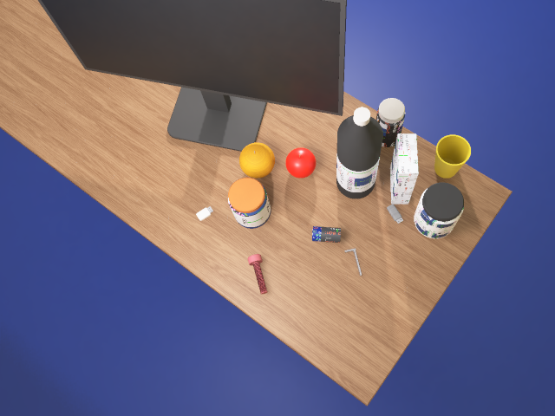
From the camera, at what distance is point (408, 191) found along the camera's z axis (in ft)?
4.178

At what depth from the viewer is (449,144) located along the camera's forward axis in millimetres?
1320

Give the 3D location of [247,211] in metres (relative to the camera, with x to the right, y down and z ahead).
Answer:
(-0.062, 0.006, 1.254)

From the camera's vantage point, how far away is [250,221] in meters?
1.304

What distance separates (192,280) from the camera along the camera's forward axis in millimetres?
2260

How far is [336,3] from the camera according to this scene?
3.177 feet

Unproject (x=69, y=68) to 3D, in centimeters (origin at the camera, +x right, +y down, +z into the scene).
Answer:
(-53.5, -35.8, 155.0)

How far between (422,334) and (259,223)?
3.437 feet

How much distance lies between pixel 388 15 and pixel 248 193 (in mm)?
1642

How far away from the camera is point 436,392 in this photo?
2.050 meters

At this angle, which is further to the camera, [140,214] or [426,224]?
[140,214]

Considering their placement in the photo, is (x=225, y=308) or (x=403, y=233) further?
(x=225, y=308)

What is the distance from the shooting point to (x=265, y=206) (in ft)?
4.226

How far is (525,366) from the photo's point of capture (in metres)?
2.055

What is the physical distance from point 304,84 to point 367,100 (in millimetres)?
1287

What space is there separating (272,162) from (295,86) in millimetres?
193

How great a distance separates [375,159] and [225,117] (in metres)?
0.430

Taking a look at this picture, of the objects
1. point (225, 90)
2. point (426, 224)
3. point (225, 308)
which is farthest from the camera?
point (225, 308)

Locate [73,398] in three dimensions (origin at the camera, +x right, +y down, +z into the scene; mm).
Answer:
(-728, 679, 2146)

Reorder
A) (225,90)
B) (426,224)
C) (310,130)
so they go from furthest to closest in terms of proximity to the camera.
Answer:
(310,130) > (225,90) > (426,224)

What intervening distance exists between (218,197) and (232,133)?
16.3cm

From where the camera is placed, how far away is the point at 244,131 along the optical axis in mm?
1433

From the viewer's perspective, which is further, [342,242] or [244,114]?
[244,114]
